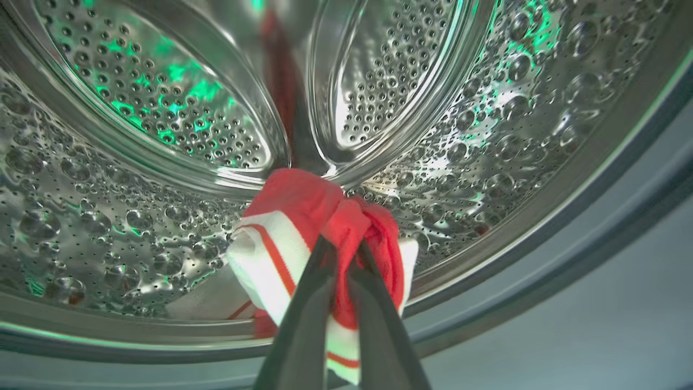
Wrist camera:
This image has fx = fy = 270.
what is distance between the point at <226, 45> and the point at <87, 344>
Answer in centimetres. 29.3
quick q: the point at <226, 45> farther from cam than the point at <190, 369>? yes
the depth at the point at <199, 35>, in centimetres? 28.3
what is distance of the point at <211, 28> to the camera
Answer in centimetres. 28.0
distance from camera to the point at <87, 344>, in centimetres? 12.8
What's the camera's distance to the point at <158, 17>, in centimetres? 26.3
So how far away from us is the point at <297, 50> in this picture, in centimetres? 30.5
